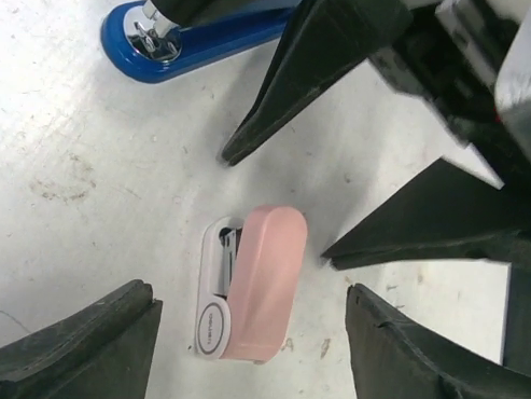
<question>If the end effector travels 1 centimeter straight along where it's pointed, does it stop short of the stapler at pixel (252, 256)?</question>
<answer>Yes</answer>
